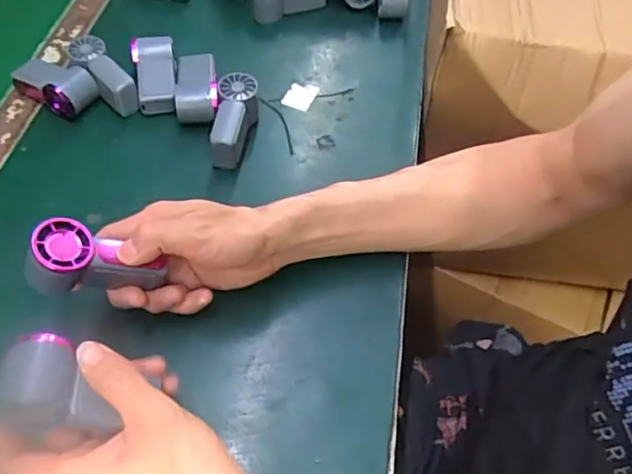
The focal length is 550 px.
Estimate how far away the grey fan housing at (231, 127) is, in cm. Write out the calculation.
Edges: (242, 72), (227, 170)
Real size ≈ 9.8 cm
Size in the image = √((242 - 227)² + (170 - 72)²) = 99 px
Depth = focal length × real size / size in the image = 550 × 9.8 / 99 = 54.4 cm
